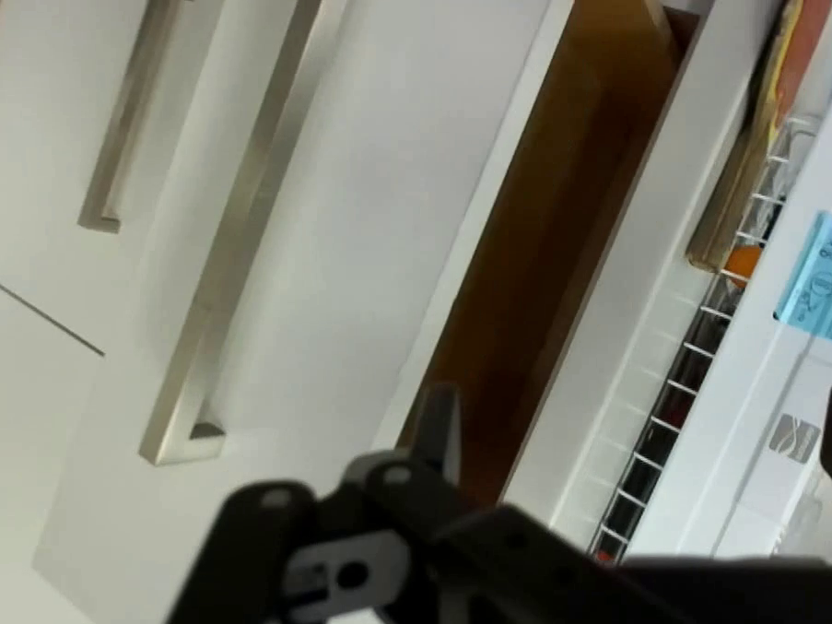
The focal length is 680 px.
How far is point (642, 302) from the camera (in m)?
0.420
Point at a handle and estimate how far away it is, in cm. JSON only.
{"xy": [182, 439], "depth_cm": 28.0}
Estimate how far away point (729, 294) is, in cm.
59.2
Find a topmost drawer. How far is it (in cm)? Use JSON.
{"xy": [92, 61], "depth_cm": 66.8}
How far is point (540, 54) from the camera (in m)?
0.258
